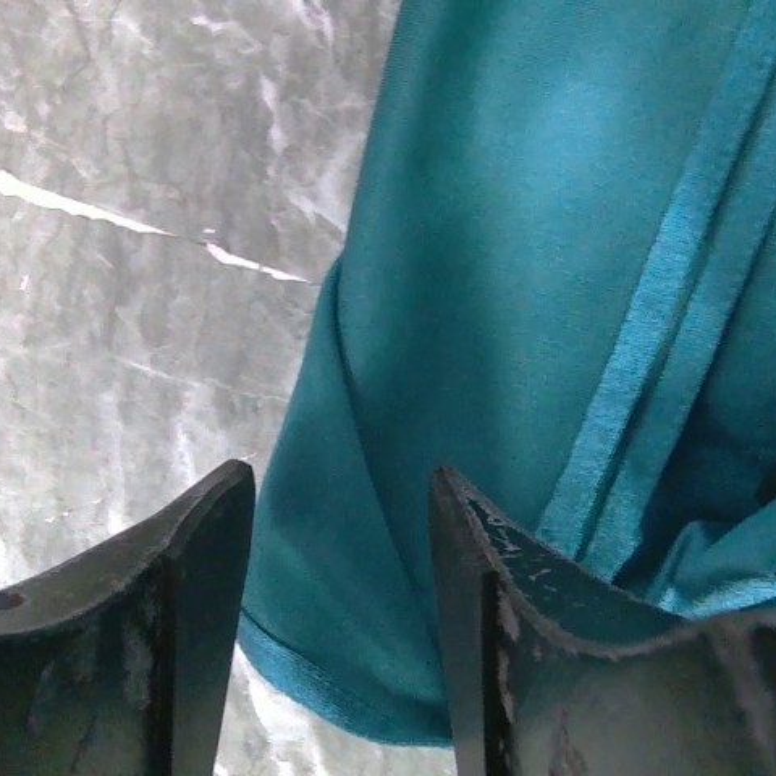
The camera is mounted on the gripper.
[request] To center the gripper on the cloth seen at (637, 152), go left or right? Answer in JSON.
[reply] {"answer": "right"}
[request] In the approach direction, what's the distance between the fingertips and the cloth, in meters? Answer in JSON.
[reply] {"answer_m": 0.048}
